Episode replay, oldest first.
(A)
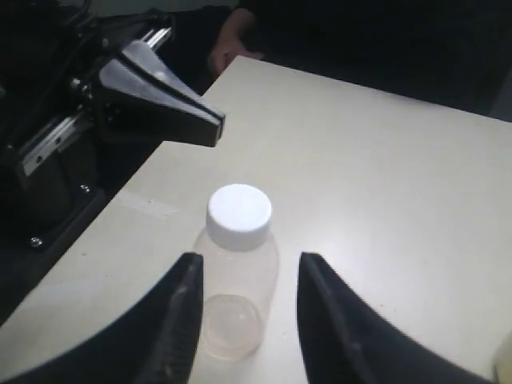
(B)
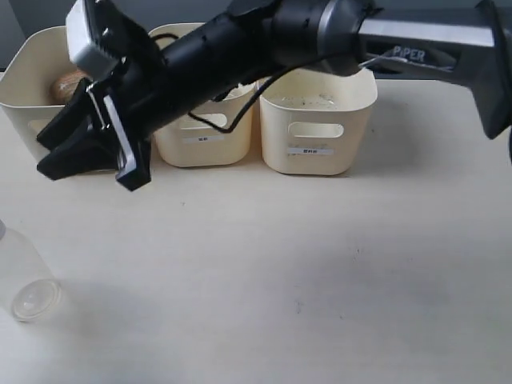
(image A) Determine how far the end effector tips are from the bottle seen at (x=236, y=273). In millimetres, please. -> Approximately 122 millimeters
